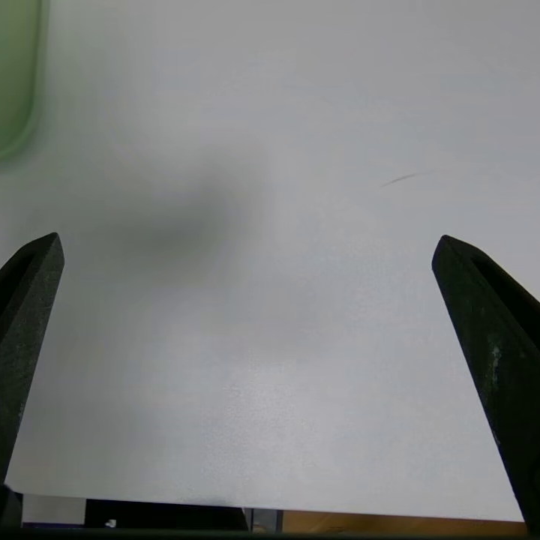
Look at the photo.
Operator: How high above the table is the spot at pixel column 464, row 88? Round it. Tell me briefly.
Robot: Measured up from the table, the spot at pixel column 464, row 88 is at 0.00 m.
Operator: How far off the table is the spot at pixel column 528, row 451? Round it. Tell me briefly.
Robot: The spot at pixel column 528, row 451 is 0.18 m above the table.
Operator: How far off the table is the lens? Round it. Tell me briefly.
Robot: The lens's height over the table is 0.26 m.
